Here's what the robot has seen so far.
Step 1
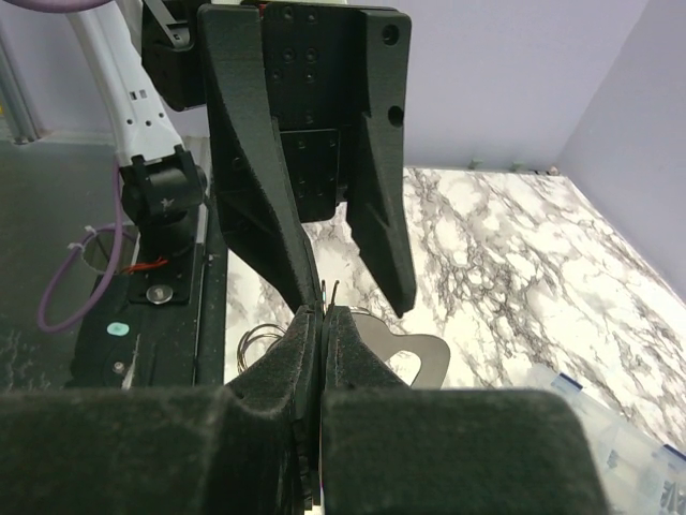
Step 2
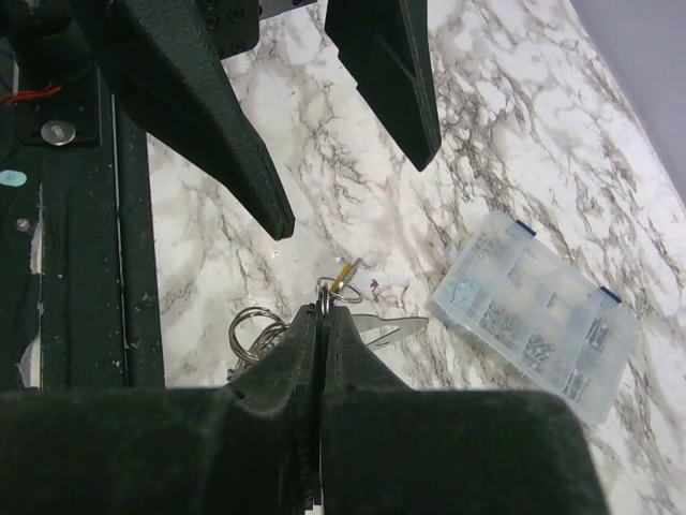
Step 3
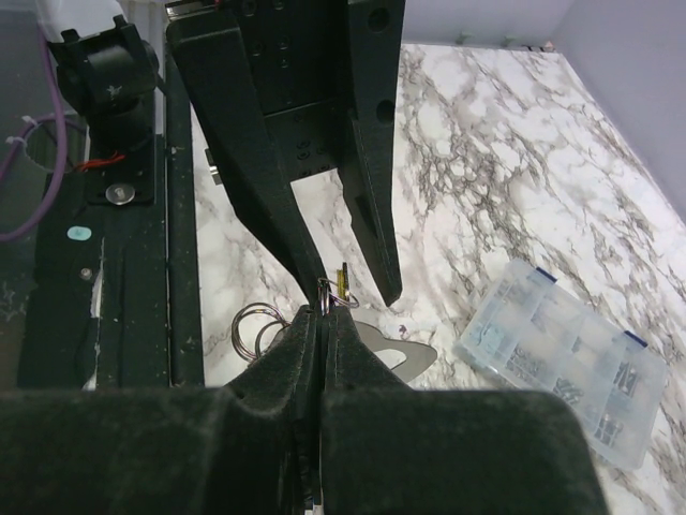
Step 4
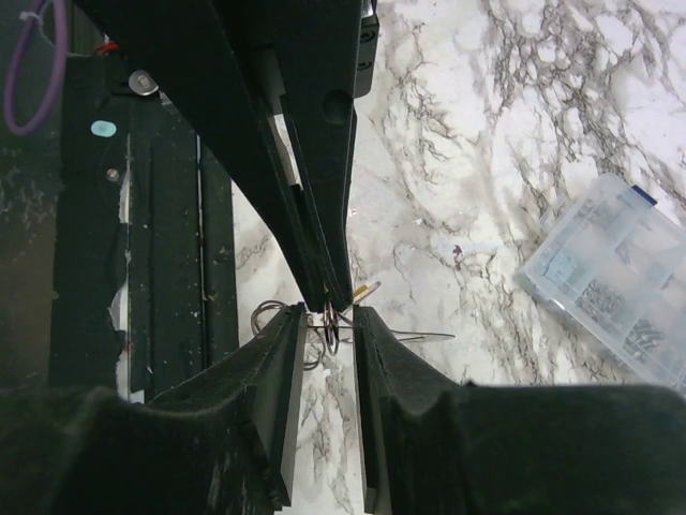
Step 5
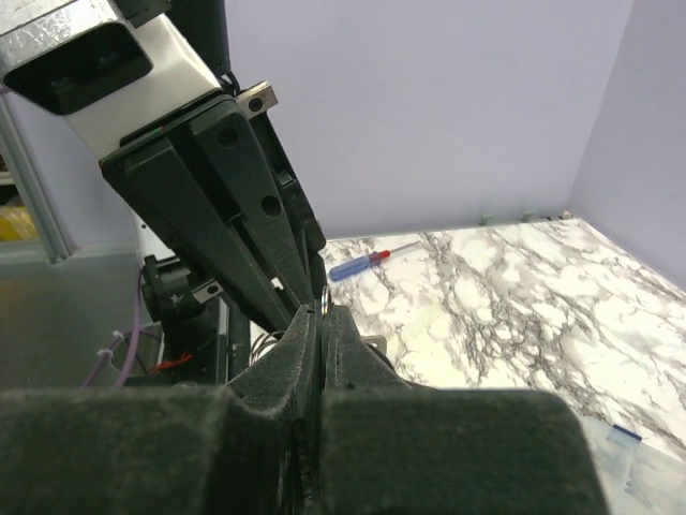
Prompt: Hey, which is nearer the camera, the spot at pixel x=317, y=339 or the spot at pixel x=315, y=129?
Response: The spot at pixel x=317, y=339

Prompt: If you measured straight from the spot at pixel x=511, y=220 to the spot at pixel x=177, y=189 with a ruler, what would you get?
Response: 89.0 centimeters

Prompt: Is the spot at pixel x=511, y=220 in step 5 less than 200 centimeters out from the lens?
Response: Yes

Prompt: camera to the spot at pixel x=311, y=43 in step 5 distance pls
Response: 66.4 centimeters

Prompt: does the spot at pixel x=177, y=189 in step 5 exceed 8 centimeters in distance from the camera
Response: Yes

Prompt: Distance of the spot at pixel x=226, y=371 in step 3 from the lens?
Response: 40.1 centimeters

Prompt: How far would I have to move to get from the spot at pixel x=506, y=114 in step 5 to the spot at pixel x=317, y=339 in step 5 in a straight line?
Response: 81.3 centimeters

